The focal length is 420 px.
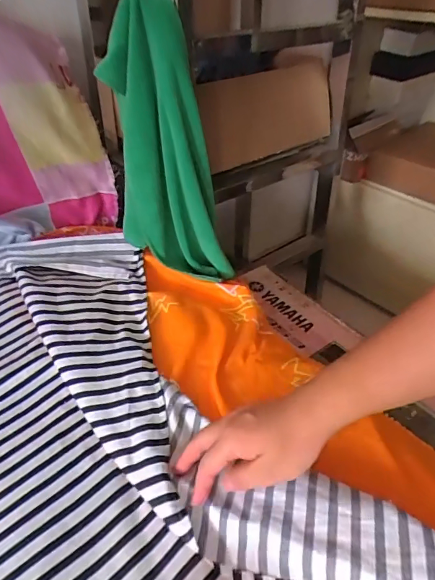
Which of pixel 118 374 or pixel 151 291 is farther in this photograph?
pixel 151 291

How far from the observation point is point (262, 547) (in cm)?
37.4

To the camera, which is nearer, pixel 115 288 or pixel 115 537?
pixel 115 537

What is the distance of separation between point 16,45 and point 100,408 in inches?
19.50

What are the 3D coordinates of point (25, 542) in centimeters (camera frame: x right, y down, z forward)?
(-17.7, 23.2, 39.0)

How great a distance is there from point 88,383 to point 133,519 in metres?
0.157

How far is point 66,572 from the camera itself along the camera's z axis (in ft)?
1.234

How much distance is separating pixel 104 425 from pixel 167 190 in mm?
326

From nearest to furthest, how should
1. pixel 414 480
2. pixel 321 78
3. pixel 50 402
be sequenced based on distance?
pixel 414 480 → pixel 50 402 → pixel 321 78

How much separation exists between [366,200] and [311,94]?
18.13 inches

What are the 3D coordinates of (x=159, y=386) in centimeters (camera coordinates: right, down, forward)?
(-6.8, 11.3, 49.4)

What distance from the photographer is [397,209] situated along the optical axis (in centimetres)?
115.4

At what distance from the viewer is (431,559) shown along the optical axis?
34.6 centimetres

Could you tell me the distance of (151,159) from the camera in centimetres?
56.4

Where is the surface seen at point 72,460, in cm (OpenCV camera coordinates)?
(-15.4, 18.0, 44.6)

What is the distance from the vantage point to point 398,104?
122.1 centimetres

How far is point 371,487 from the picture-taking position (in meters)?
0.440

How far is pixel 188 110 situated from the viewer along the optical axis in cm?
52.5

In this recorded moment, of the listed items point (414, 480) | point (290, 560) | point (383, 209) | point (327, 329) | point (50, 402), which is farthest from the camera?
point (383, 209)

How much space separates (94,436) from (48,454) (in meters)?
0.051

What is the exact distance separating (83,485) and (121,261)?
34.1cm

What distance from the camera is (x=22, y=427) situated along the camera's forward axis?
47.7cm

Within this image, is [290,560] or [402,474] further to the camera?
[402,474]
